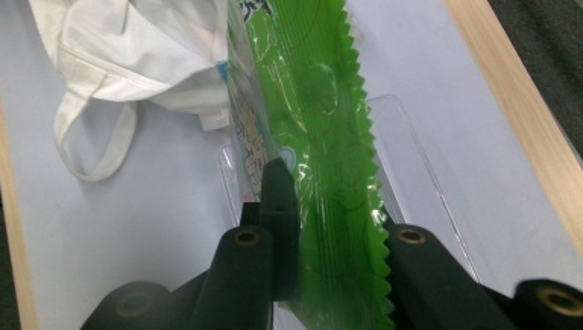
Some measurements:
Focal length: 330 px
[request] Say whether the surface at (x=564, y=221) sits closer to the lens than the surface at (x=488, y=321) does.
[reply] no
[request] Compute the depth of the surface at (x=175, y=95) in camera coordinates.
[reply] 0.274 metres
[request] What's the camera's distance to the surface at (x=287, y=210)?
[reply] 0.081 metres
[request] Which one is less deep in the scene, the surface at (x=103, y=282) or the surface at (x=49, y=61)?
[reply] the surface at (x=103, y=282)
[request] Is the surface at (x=166, y=178) less than 0.6 metres away from where the picture was taken?
[reply] yes
[request] Work out how far the surface at (x=175, y=95) is from the surface at (x=103, y=282).
[reply] 0.183 metres
